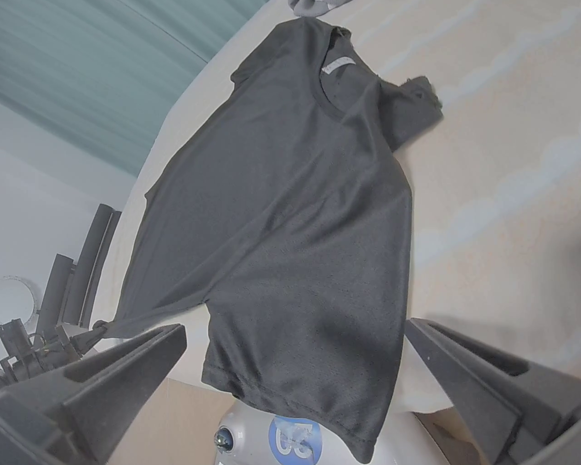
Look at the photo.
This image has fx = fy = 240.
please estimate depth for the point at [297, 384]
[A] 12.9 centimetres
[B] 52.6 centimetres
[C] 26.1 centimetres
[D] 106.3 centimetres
A
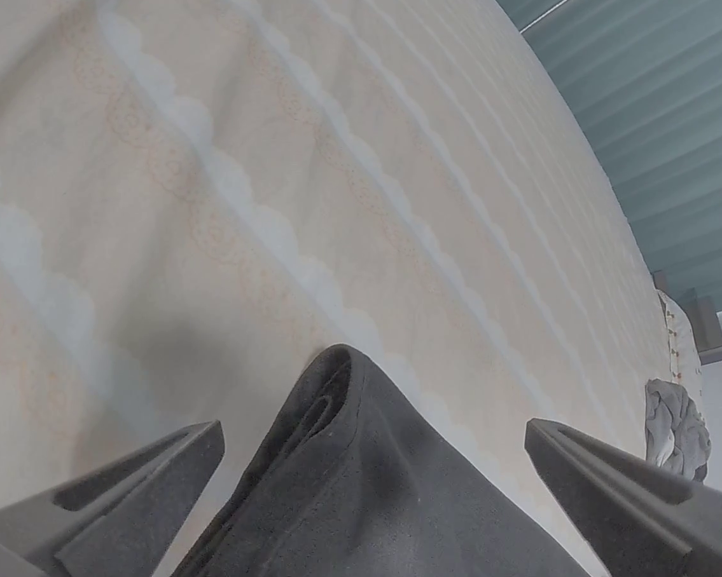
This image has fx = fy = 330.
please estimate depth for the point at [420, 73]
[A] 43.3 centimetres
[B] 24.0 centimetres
B
